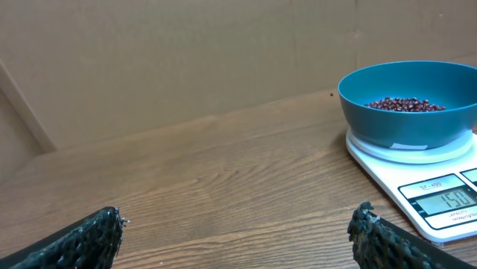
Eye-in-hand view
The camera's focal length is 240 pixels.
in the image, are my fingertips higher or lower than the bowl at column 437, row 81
lower
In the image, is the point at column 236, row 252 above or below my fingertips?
below
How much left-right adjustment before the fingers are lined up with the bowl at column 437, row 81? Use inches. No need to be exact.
right 11 inches
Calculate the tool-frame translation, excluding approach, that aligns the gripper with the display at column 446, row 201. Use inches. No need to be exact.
right 9 inches, down 4 inches
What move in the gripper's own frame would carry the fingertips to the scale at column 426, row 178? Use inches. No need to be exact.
right 8 inches, down 4 inches, forward 6 inches
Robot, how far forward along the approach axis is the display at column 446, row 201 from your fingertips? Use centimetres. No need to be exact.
12 centimetres
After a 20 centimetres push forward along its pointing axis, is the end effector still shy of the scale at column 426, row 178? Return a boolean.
false
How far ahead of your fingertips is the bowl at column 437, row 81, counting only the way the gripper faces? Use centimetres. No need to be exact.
27 centimetres
